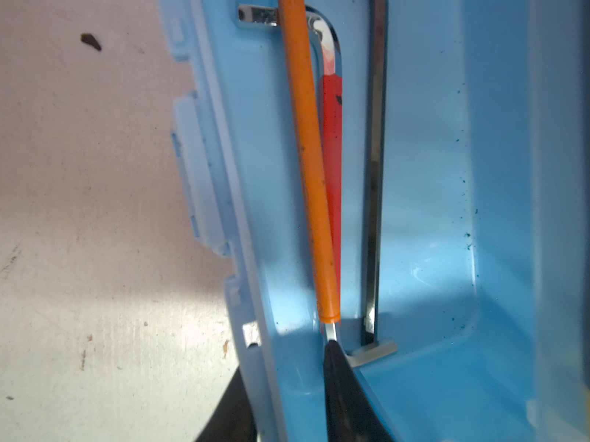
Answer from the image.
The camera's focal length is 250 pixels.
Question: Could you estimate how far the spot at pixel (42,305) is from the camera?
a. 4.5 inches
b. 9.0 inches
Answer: a. 4.5 inches

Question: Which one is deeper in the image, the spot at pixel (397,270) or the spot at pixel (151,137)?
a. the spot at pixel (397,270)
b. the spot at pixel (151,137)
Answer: a. the spot at pixel (397,270)

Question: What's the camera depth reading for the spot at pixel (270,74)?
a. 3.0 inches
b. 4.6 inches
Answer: b. 4.6 inches

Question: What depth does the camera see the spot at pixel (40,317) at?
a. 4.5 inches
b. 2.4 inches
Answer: a. 4.5 inches

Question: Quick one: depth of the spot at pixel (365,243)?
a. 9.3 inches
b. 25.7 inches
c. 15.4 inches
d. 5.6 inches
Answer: d. 5.6 inches

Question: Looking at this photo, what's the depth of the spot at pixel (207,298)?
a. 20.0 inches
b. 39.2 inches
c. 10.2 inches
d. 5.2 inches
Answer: d. 5.2 inches

